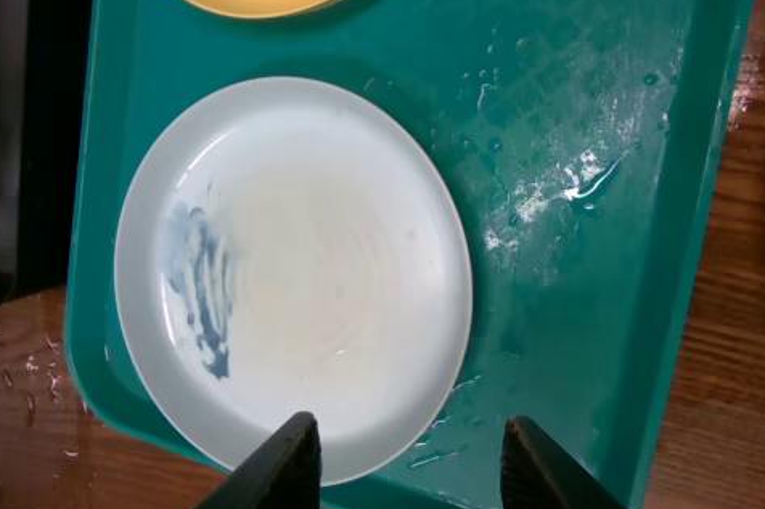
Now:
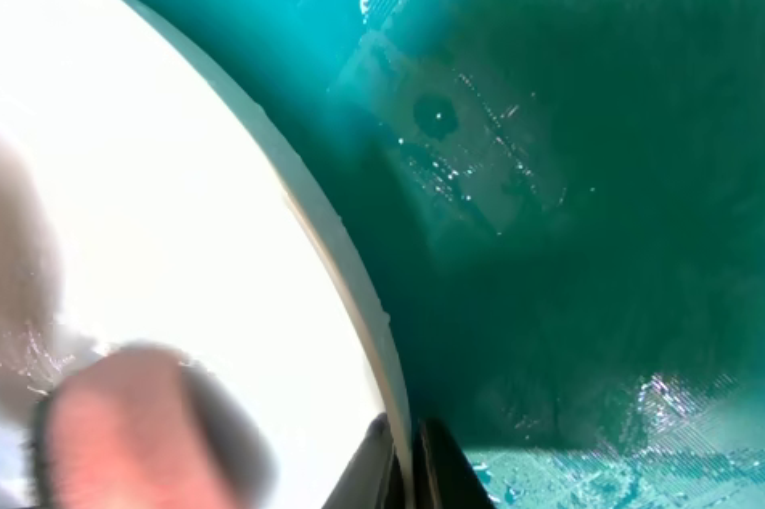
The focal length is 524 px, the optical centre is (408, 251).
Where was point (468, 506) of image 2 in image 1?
on the gripper
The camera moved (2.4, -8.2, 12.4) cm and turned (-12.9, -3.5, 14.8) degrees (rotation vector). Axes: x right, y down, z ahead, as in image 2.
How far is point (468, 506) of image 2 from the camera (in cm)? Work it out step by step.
In image 1: it moves with the camera, so can't triangulate
Depth ≈ 6.1 cm
